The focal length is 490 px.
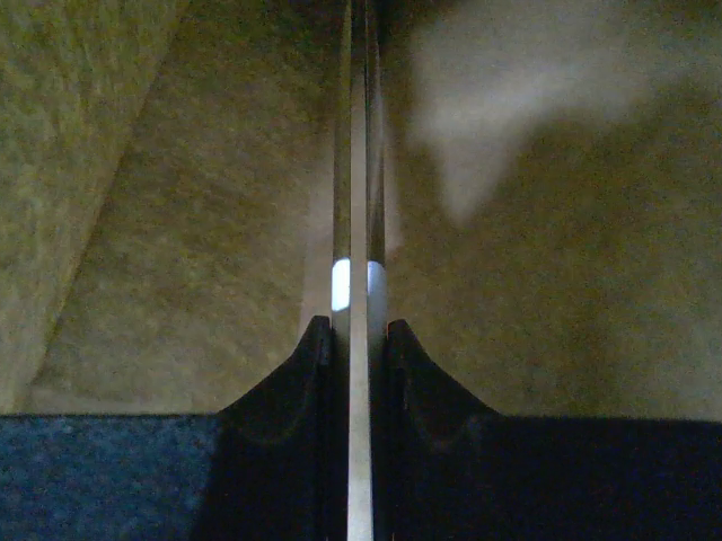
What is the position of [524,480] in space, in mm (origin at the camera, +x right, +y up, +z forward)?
(11, -14, 31)

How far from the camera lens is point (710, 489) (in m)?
0.031

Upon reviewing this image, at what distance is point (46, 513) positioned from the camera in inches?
1.20

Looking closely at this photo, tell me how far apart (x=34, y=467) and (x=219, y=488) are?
1.2 cm

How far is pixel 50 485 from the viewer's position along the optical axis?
0.104 ft

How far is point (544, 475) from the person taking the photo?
32 mm

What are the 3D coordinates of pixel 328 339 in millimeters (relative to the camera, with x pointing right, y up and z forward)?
(-8, -18, 123)

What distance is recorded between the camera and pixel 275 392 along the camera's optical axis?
0.089m

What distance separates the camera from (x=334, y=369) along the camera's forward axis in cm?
11.1

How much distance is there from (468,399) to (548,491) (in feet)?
0.184

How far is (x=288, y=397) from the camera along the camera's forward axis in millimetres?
86

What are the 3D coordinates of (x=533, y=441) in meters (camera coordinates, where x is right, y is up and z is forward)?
(0.012, -0.012, 0.033)

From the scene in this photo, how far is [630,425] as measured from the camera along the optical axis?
0.034m

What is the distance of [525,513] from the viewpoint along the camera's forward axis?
3.0cm
